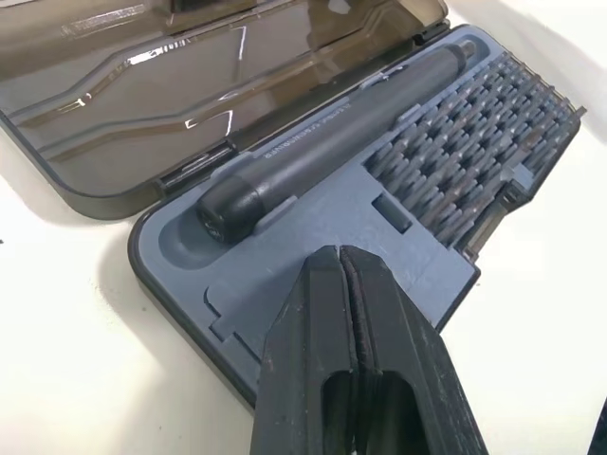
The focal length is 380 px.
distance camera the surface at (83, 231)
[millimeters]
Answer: ~106 mm.
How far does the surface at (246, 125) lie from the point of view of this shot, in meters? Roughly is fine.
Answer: ~0.14 m.
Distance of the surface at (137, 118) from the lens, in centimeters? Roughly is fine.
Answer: ~12 cm.
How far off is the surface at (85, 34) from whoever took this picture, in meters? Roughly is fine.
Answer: ~0.13 m.
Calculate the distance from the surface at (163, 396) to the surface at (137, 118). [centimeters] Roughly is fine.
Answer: ~9 cm.
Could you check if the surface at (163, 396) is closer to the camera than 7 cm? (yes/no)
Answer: No.
